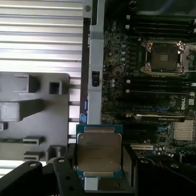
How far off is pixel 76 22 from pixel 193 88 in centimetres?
30.4

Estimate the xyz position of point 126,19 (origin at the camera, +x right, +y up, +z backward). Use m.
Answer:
(0.060, 0.167, -0.349)

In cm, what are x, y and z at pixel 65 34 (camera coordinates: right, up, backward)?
(-7.4, 14.7, -37.0)

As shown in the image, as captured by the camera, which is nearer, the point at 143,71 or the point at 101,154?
the point at 101,154

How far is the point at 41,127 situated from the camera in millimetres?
366

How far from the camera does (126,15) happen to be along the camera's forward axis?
0.34 m

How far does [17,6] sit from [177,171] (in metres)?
0.43

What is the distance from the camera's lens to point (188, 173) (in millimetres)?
99

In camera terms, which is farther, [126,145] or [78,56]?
[78,56]

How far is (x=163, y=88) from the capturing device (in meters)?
0.37

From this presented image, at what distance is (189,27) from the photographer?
0.37 metres

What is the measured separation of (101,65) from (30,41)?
0.804 feet

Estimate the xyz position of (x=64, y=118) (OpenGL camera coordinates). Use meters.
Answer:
(-0.078, -0.048, -0.370)

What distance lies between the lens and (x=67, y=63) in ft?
1.22

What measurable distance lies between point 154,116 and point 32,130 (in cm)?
26.6

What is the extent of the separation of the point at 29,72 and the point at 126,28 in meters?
0.24

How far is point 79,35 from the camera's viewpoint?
1.219 feet

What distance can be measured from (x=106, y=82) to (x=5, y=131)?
0.856ft

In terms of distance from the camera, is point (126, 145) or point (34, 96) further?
point (34, 96)

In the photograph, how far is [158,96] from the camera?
368mm

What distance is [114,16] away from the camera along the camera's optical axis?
1.170 feet
